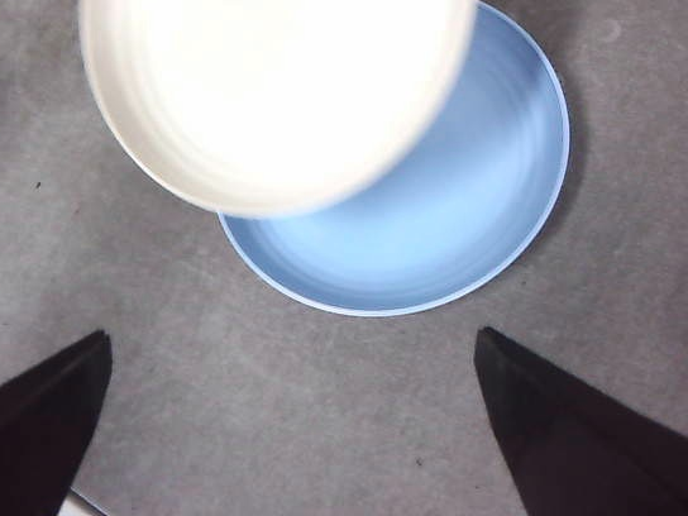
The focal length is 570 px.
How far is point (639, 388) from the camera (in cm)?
26.9
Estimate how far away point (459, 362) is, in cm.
29.5
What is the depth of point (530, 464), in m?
0.100
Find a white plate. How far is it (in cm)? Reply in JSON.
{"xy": [277, 55], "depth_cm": 27.6}
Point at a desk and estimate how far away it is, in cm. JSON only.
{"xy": [296, 415], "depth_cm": 31.0}
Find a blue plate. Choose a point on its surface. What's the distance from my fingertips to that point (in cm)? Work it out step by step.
Where the fingertips would meet: pixel (297, 347), depth ≈ 12.3 cm
Blue plate: pixel (448, 206), depth ≈ 31.7 cm
Ahead = object depth - fingertip depth = 31.7 - 12.3 = 19.4 cm
Right of the fingertips ≈ 8.5 cm
Down from the fingertips ≈ -3.2 cm
Distance = √(ahead² + right² + down²) = √(19.4² + 8.5² + (-3.2)²) = 21.4 cm
